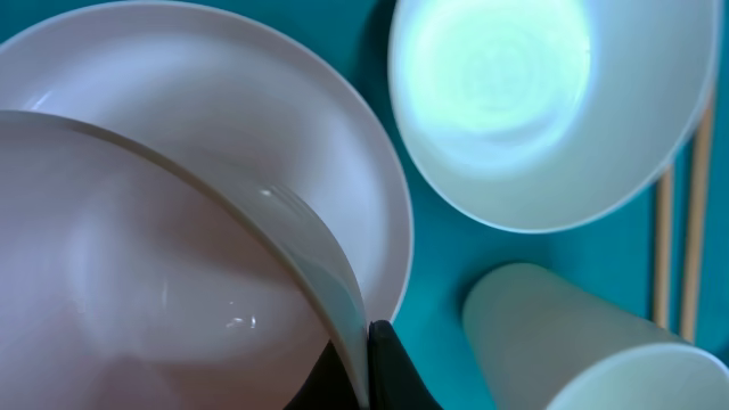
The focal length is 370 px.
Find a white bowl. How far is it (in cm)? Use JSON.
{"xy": [550, 90], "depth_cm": 17.2}
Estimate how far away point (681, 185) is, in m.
0.197
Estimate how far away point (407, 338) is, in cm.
20.2
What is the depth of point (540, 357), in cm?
13.0
